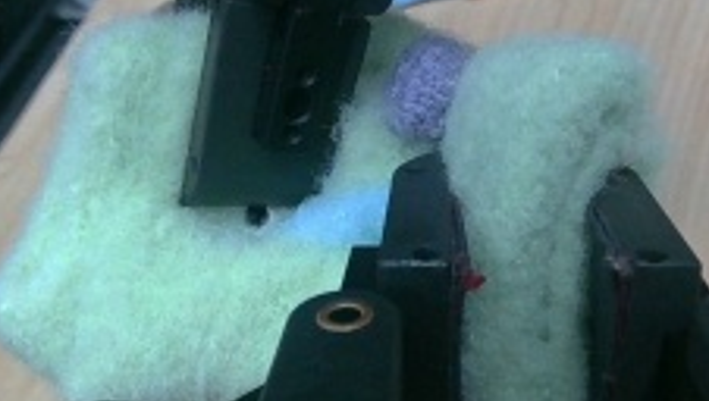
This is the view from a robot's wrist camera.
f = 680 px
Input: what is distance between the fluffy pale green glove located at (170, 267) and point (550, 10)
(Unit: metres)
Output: 0.251 meters
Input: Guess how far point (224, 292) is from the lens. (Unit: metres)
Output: 0.102 meters
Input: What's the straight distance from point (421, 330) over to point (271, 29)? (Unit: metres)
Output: 0.046 meters
